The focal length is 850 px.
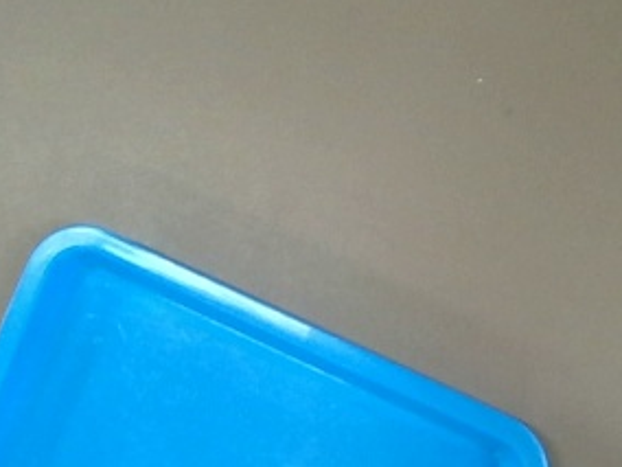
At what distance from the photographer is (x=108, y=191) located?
54.1 centimetres

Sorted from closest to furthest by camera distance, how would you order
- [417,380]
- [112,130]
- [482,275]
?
[417,380] < [482,275] < [112,130]

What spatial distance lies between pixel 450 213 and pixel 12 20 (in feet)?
0.978

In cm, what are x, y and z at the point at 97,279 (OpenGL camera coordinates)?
(-13.2, -2.9, -53.2)

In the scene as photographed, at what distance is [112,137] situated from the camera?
54.5cm

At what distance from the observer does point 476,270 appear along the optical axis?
0.511 meters

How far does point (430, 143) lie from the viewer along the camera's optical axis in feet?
1.714

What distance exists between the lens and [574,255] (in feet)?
1.658

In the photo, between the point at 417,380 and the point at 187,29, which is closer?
the point at 417,380

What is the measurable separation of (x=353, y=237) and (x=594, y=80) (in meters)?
0.171

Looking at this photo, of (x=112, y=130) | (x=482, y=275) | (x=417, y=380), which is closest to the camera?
(x=417, y=380)

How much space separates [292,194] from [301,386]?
118mm

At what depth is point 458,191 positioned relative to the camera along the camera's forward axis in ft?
1.697

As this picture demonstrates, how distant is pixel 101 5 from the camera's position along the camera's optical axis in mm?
554

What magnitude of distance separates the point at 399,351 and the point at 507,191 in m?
0.116

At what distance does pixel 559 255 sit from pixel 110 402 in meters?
0.290

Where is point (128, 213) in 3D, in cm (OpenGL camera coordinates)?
(-11.3, 1.1, -53.8)

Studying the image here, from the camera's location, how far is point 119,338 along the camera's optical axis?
1.735 feet

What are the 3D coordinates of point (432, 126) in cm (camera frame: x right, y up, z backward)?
(7.4, 6.3, -52.3)

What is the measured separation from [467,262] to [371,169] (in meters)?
0.081

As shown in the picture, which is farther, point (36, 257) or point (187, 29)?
point (187, 29)

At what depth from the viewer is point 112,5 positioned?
554 mm

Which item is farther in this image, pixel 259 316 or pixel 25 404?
pixel 25 404
